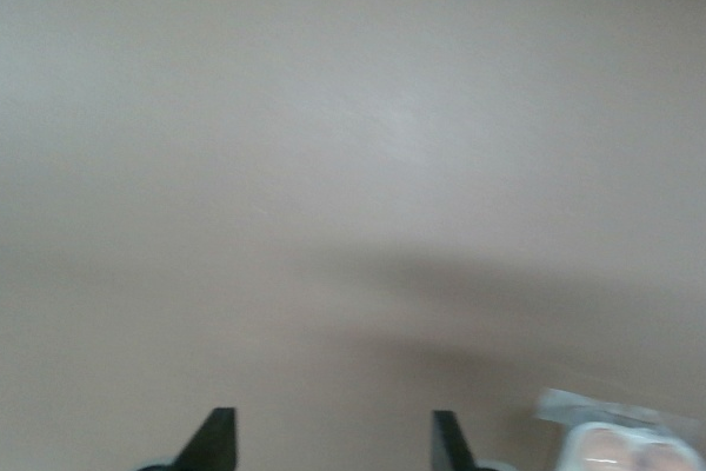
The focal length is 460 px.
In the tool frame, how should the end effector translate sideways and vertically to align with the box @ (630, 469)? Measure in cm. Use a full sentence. The sideways and vertical offset from the gripper's axis to the box @ (630, 469) is 23.6 cm right and 13.6 cm down.
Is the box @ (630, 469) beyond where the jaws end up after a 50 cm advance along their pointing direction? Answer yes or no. No.
